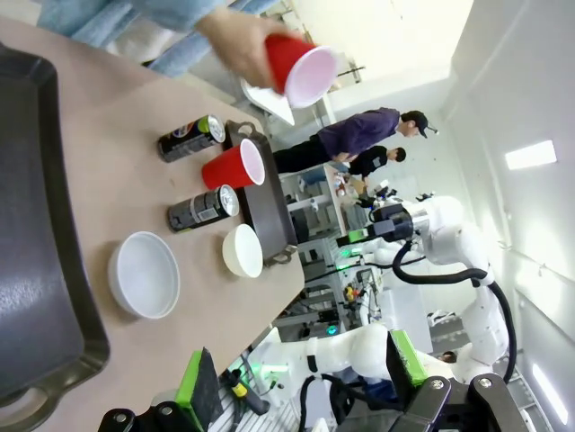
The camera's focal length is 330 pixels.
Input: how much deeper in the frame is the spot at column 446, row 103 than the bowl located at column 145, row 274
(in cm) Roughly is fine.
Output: ~413 cm
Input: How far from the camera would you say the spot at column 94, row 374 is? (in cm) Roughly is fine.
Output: ~31 cm
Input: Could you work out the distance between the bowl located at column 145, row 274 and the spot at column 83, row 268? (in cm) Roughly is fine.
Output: ~13 cm
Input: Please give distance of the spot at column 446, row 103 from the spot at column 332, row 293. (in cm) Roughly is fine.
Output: ~378 cm
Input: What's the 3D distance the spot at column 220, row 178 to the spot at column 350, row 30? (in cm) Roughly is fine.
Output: ~356 cm
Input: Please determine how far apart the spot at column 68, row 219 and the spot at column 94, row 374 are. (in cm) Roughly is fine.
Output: ~19 cm
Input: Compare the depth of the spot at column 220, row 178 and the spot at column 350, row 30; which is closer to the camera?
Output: the spot at column 220, row 178
